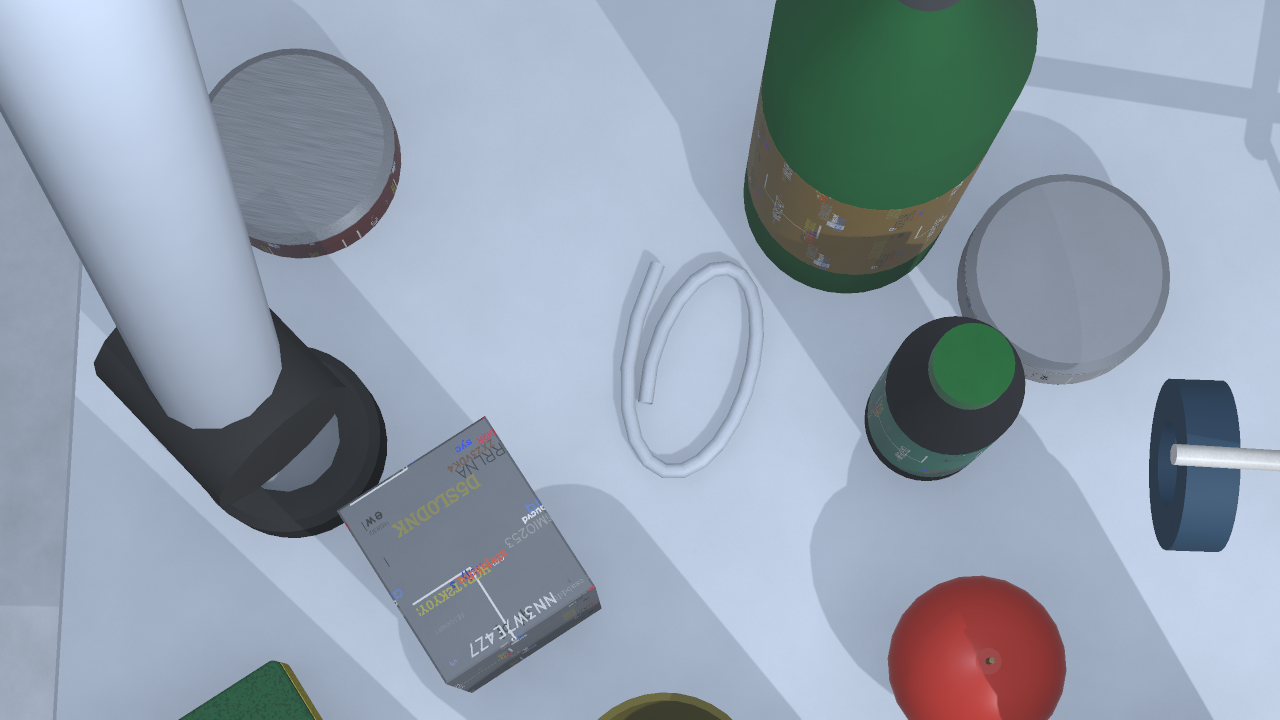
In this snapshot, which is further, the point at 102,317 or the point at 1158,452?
the point at 102,317

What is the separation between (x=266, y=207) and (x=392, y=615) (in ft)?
0.584

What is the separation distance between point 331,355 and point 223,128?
106 mm

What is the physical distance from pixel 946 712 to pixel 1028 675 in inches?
1.38

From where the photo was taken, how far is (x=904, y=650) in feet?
3.011

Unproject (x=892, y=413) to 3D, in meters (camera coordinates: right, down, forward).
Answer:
(0.097, 0.021, 0.892)

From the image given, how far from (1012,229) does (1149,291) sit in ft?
0.202

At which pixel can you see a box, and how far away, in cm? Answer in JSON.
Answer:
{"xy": [471, 558], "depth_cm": 84.2}

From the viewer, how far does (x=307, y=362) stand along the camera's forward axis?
79.1cm

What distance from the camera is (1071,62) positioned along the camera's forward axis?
1009mm

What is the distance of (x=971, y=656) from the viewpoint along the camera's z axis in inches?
35.49

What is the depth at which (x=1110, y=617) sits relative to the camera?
96.9cm

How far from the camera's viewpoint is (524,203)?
999 millimetres

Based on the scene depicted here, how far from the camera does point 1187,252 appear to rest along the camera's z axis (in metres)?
0.995

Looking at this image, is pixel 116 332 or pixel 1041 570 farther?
pixel 1041 570

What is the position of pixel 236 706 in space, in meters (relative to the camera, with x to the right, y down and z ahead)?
(-0.162, 0.140, 0.932)

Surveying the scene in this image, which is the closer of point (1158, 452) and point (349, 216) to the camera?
point (1158, 452)

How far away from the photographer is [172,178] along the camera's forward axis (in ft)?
1.771
